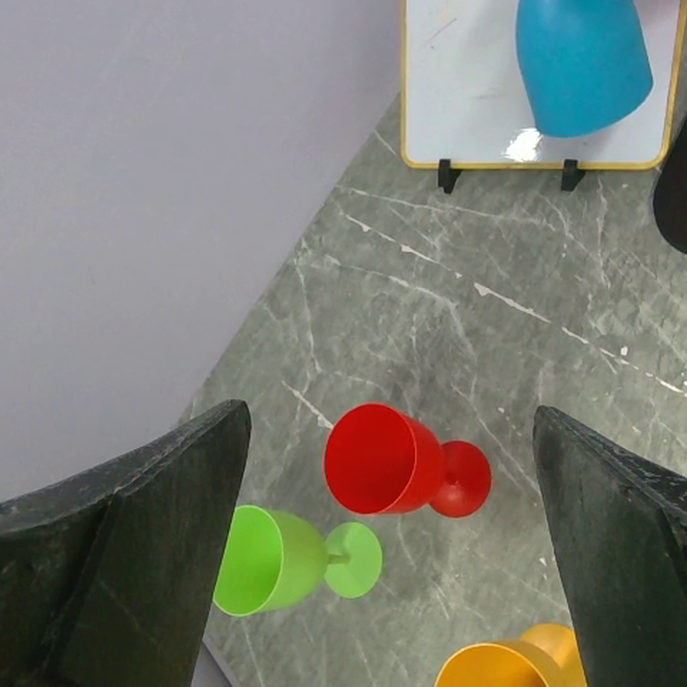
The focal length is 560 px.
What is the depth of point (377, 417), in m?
0.455
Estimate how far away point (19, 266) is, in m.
0.544
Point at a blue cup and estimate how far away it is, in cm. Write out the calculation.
Position in the image: (583, 53)
Edges: (520, 68), (650, 68)
Apparent size = 650 - 520 = 130 px
Physical size ≈ 8.3 cm
Depth = focal length * physical size / apparent size = 560 * 8.3 / 130 = 35.8 cm
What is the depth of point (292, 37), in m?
0.628
